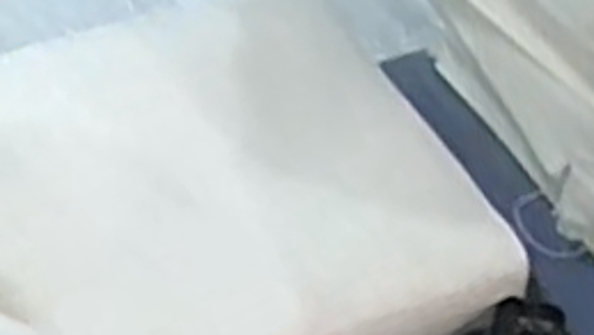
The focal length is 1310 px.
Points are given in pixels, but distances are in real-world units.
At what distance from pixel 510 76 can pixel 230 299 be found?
32.3 cm

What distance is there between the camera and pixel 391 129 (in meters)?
1.082

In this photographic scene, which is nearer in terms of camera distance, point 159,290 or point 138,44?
point 159,290

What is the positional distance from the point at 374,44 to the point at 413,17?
0.212 feet

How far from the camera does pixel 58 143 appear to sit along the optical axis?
1.087 metres

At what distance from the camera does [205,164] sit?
1.054 meters

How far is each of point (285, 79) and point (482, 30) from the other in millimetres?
176

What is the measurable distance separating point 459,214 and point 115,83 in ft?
1.111

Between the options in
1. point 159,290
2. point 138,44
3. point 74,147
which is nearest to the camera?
point 159,290

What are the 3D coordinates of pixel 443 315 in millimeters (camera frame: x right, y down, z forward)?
(108, 109, 970)

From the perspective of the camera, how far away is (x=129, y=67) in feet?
3.869

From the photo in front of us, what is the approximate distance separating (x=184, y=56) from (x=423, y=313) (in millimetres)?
364

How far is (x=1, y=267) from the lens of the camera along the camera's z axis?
3.162 feet

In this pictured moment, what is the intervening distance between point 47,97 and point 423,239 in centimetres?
36.4

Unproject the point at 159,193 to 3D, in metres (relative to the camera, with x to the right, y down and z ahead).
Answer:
(-0.108, 0.021, 1.024)

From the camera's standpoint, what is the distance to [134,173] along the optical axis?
1.050m

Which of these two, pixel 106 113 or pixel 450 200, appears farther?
pixel 106 113

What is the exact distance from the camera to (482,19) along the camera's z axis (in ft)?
3.630

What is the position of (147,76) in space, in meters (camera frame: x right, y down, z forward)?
(-0.133, -0.081, 1.166)

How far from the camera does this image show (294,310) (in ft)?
3.110

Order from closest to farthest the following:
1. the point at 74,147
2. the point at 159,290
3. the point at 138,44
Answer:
the point at 159,290, the point at 74,147, the point at 138,44

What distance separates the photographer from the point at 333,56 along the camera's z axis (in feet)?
3.913
